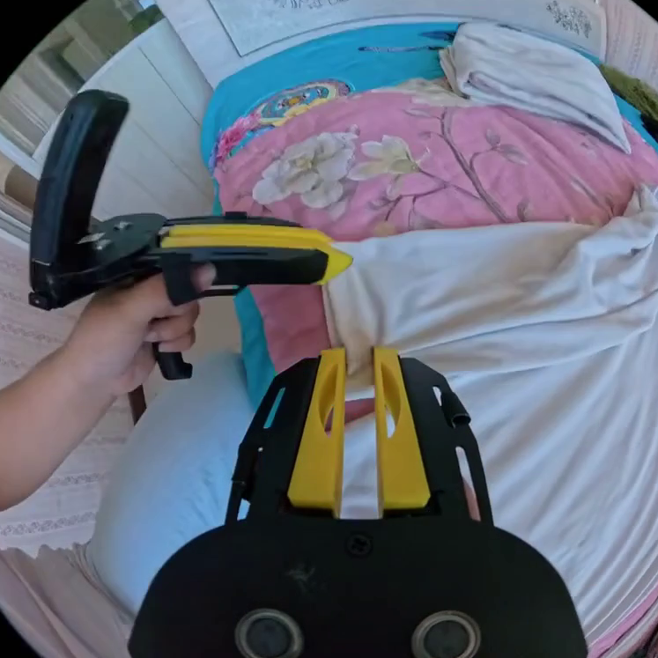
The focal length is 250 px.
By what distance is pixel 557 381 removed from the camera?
0.405 ft

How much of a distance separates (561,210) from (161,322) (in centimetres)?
33.5

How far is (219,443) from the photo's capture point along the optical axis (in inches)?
8.67

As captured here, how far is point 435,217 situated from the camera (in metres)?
0.18

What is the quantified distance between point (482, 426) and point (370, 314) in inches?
4.30

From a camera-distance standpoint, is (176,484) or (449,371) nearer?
(449,371)

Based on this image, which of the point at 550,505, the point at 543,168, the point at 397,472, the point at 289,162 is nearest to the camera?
the point at 397,472

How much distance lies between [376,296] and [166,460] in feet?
0.85

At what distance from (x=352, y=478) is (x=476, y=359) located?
12.2 cm

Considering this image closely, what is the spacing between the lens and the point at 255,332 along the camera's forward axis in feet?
0.75

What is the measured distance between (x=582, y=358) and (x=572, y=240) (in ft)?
0.33

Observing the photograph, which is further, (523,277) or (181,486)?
(181,486)

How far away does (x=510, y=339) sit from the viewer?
5.50 inches

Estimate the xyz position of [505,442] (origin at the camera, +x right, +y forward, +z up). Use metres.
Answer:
(0.116, 0.127, -0.075)

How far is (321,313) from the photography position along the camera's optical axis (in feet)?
0.63

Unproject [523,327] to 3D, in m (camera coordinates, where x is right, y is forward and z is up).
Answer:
(0.133, 0.138, 0.004)

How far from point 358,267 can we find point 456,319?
0.08m

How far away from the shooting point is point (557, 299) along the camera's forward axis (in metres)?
0.13

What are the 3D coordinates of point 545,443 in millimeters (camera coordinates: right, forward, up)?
(147, 115, -76)

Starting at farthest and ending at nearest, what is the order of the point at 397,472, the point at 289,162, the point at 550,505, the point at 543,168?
the point at 289,162, the point at 543,168, the point at 550,505, the point at 397,472

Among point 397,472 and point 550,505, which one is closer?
point 397,472

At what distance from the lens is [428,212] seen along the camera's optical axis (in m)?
0.19

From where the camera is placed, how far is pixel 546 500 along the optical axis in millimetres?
103
